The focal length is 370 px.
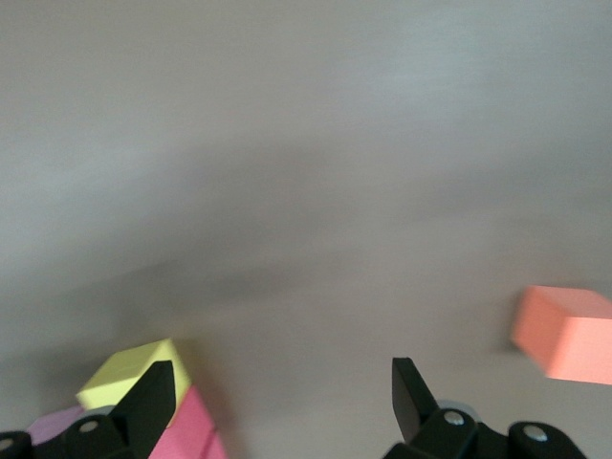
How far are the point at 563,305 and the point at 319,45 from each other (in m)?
0.304

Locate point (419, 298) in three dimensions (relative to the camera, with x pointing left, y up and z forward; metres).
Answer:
(-0.107, -0.066, 0.358)

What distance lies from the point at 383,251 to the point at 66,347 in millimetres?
345

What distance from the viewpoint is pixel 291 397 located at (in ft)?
1.298

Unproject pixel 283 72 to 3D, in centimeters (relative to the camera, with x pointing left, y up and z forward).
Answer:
(2.1, 13.1, 30.5)

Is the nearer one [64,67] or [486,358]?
[64,67]

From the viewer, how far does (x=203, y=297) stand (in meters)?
0.366

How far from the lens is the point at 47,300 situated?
14.68 inches

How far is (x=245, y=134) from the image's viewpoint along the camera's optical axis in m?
0.320

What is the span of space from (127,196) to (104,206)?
2.5 centimetres

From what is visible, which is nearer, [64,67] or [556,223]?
[64,67]

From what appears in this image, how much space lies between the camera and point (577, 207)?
328 mm

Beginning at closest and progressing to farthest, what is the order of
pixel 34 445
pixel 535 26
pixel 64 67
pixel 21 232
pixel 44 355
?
pixel 34 445 < pixel 535 26 < pixel 64 67 < pixel 21 232 < pixel 44 355

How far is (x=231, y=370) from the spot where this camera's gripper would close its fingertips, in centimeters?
25.1

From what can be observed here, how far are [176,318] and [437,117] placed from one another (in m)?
0.311

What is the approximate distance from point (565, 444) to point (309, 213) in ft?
0.864

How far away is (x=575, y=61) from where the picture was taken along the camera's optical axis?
295 mm

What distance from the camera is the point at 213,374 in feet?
1.283

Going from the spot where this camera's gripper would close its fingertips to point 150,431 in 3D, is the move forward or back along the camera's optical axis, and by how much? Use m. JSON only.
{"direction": "back", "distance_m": 0.039}

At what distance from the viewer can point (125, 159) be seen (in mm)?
331

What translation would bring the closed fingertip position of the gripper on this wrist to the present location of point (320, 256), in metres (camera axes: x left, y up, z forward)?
(-0.022, 0.035, 0.186)

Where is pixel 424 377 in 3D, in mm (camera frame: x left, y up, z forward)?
(-120, -152, 383)

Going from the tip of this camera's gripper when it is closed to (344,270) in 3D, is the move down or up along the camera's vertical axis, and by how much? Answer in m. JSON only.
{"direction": "up", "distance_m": 0.023}

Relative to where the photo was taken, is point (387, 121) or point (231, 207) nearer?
point (387, 121)

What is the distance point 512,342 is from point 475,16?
0.302m

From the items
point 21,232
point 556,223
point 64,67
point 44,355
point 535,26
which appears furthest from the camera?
point 44,355

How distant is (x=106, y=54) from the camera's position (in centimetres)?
30.8
